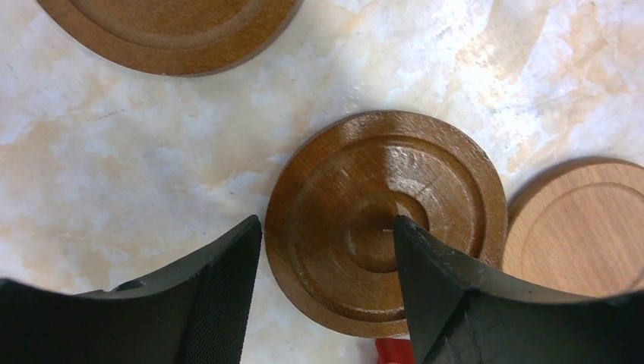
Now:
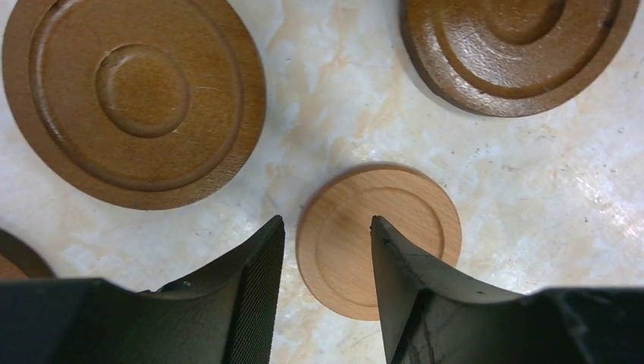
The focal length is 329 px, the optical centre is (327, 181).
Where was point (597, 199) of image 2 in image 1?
out of view
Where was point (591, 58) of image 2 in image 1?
out of view
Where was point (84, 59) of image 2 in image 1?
out of view
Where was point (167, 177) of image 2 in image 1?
out of view
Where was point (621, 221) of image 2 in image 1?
out of view
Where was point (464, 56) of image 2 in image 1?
out of view
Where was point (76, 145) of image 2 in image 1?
out of view
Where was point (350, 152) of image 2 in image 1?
out of view
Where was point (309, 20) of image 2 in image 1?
out of view
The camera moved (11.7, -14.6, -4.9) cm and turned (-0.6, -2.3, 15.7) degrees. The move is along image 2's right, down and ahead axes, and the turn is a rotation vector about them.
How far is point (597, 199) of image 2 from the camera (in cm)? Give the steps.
Match in image 1: out of view, so can't triangulate
Depth ≈ 18.7 cm
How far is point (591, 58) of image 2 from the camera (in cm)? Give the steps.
Match in image 1: out of view, so can't triangulate
Depth ≈ 15.6 cm
